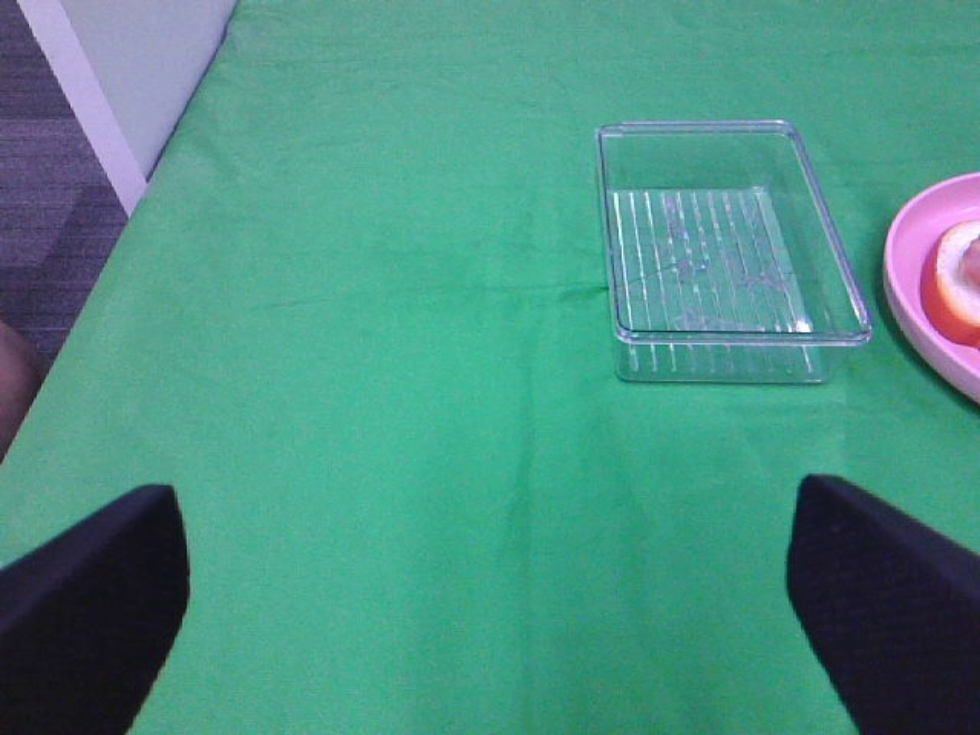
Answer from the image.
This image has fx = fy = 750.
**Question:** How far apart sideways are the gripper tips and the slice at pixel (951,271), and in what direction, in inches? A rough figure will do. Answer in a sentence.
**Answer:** The lateral offset of the slice at pixel (951,271) from the gripper fingertips is 11 in right.

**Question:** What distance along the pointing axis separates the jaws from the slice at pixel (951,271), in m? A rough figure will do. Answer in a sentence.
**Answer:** The approach depth from the fingertips to the slice at pixel (951,271) is about 0.34 m.

